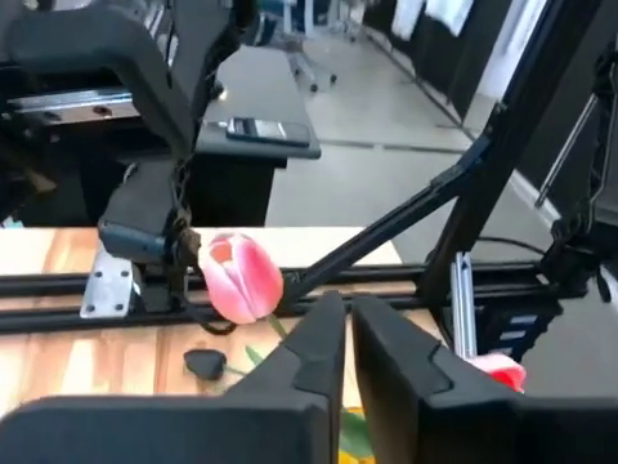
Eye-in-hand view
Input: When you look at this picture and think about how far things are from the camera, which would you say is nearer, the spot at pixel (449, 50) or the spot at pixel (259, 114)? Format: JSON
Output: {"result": "spot at pixel (259, 114)"}
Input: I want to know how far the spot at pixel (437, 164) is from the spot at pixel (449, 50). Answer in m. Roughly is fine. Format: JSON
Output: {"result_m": 1.4}
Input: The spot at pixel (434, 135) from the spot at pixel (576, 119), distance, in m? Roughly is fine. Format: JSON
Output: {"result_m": 1.0}
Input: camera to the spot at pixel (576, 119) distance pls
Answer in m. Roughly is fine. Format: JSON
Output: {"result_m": 2.4}
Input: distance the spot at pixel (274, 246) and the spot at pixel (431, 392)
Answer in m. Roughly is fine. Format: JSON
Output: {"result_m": 0.6}
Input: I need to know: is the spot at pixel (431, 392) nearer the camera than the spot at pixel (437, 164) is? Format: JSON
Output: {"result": true}
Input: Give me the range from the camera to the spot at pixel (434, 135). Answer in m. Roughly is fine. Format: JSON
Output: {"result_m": 3.2}
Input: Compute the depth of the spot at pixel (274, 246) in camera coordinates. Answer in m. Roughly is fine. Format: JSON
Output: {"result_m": 0.6}
